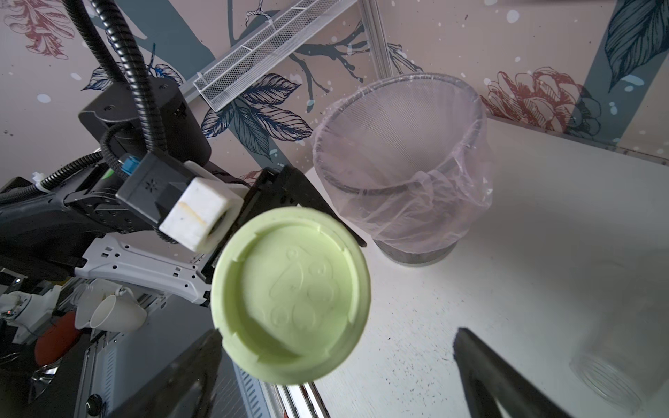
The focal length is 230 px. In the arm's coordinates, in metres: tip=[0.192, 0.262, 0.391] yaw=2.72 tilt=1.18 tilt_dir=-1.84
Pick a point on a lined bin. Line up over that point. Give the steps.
Lined bin: at (467, 108)
Spot straight below the gripper: (350, 349)
Gap right in the picture: about 0.143 m
Gap up in the picture: about 0.278 m
Picture right, in the arm's axes = (cos(yaw), sin(yaw)) = (cos(2.72), sin(2.72)) = (-0.912, 0.409)
Picture up, in the arm's axes = (-sin(yaw), cos(yaw)) = (-0.409, -0.912)
Move = gap right * picture right + gap up * picture up = 0.143 * (-0.912, 0.409) + 0.278 * (-0.409, -0.912) = (-0.244, -0.195) m
Target = tip + move = (0.192, 0.262) + (-0.244, -0.195) = (-0.052, 0.067) m
Distance to move = sqrt((-0.244)^2 + (-0.195)^2) = 0.312 m
Already lined up (within 0.02 m)? 0.312 >= 0.02, so no
